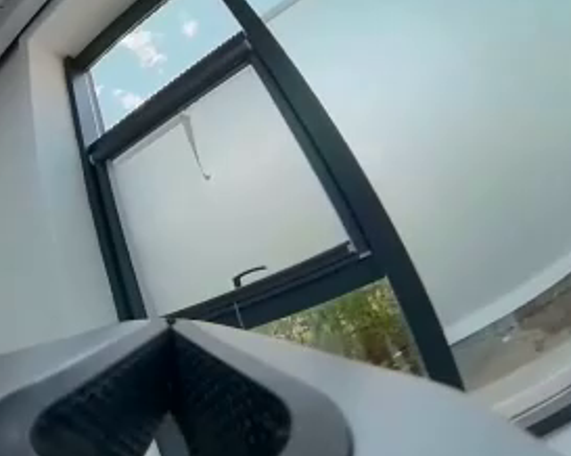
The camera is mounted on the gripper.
- Say the depth of the screen at pixel (231, 195). Measure in cm. Just the number.
= 104.8
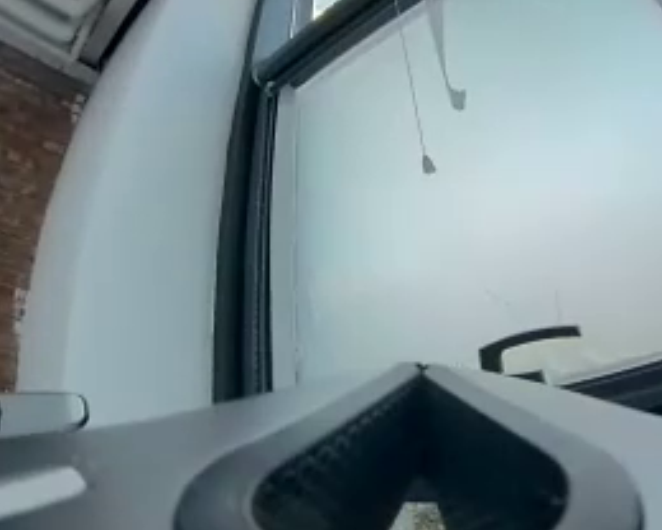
- Say the depth of the spot at pixel (617, 380). Measure in cm. Just the number.
= 28.7
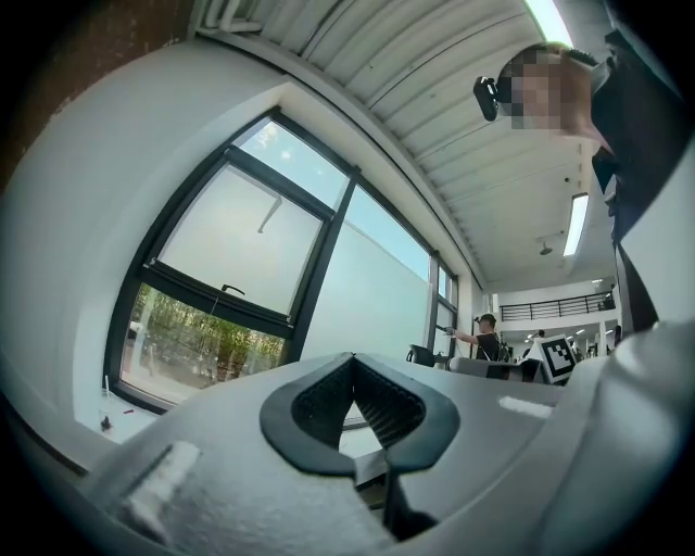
- Say the depth of the person at pixel (484, 332). Measure in cm. Just the number.
= 153.5
